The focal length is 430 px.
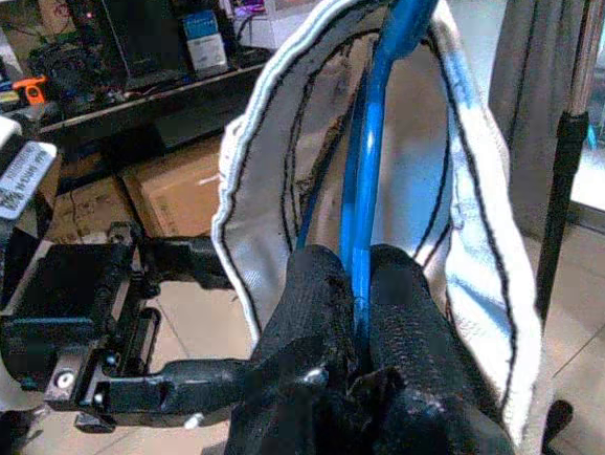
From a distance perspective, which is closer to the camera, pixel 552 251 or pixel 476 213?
pixel 476 213

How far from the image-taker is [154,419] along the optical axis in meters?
0.146

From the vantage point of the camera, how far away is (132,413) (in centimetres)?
14.5

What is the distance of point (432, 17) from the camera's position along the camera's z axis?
69 mm

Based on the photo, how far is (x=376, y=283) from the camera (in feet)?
0.261

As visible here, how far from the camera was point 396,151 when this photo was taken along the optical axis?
4.86 inches

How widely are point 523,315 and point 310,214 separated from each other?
0.079 meters

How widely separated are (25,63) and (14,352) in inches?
50.06

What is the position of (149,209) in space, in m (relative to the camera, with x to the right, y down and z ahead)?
(-0.439, -0.053, 1.212)

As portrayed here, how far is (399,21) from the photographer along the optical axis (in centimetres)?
6.9

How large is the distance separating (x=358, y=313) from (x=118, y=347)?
0.392 feet

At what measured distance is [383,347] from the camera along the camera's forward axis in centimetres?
6.6

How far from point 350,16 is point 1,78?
1.288 meters

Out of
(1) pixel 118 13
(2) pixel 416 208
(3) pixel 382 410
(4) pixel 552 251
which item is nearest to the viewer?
(3) pixel 382 410

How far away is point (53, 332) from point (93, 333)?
0.013 m

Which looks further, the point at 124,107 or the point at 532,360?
the point at 124,107

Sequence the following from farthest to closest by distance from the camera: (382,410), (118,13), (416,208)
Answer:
(118,13), (416,208), (382,410)

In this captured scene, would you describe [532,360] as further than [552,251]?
No

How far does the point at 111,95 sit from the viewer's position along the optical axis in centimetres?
105.8

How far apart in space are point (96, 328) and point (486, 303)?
0.132 m

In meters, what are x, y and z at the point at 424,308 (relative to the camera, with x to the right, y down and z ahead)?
(0.021, 0.014, 0.074)

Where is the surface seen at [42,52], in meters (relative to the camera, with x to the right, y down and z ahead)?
(-0.671, -0.450, 1.081)

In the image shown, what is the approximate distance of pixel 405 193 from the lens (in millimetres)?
129
